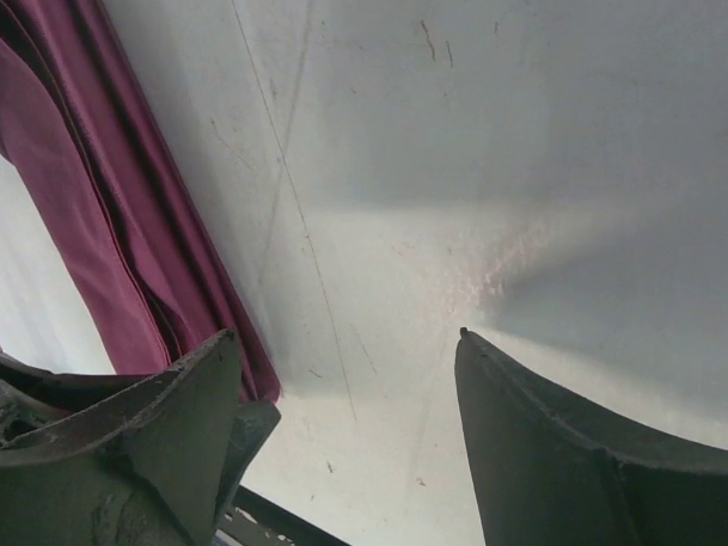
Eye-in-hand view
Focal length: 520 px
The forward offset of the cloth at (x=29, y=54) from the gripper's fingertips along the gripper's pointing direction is 15 centimetres.
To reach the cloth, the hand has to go left.
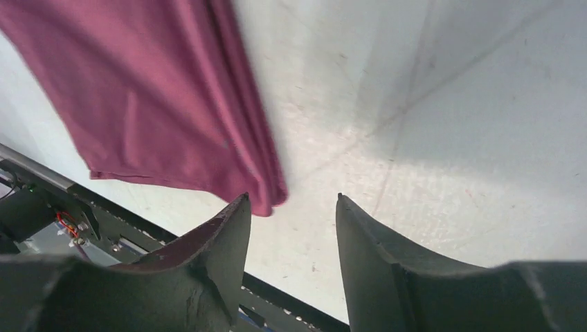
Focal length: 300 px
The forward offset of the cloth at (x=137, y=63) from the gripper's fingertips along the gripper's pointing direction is 10 centimetres.
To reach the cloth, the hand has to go left.
